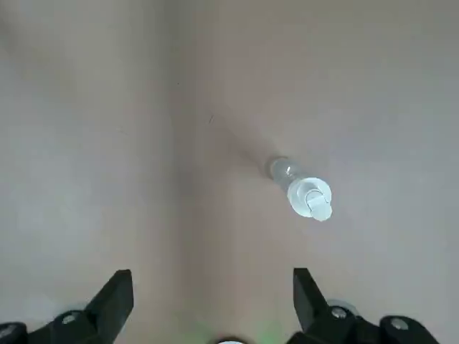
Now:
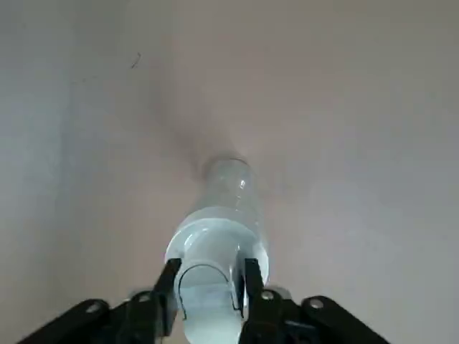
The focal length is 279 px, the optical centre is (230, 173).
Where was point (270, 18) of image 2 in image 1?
[280, 73]
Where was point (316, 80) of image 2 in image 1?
[316, 99]
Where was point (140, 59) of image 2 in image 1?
[213, 116]
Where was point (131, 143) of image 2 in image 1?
[219, 165]
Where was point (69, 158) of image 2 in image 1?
[183, 184]
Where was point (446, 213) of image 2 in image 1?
[413, 152]
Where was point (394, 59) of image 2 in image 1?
[356, 75]
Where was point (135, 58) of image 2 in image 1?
[209, 116]
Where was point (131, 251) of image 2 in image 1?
[233, 230]
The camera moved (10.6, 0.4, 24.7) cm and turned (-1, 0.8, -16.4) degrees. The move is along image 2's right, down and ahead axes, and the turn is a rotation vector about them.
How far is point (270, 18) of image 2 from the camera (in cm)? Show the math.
In image 1: (280, 73)
Lens distortion: small
Without the rotation = (280, 73) rotated by (1, -0.8, 16.4) degrees = (303, 86)
Disparity in y = 86 - 18 = 68 px
Pixels from centre = 86 - 173 = -87 px
Depth = (focal length × move down - pixels from centre × move ahead) / disparity = (279 × 0.4 - (-87) × 24.7) / 68 = (111.6 - (-2148.9)) / 68 = 2260.5 / 68 = 33.2 cm
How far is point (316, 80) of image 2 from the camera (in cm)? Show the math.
In image 1: (316, 99)
Lens distortion: small
Without the rotation = (316, 99) rotated by (1, -0.8, 16.4) degrees = (330, 121)
Disparity in y = 121 - 80 = 41 px
Pixels from centre = 121 - 173 = -52 px
Depth = (focal length × move down - pixels from centre × move ahead) / disparity = (279 × 0.4 - (-52) × 24.7) / 41 = (111.6 - (-1284.4)) / 41 = 1396 / 41 = 34.0 cm
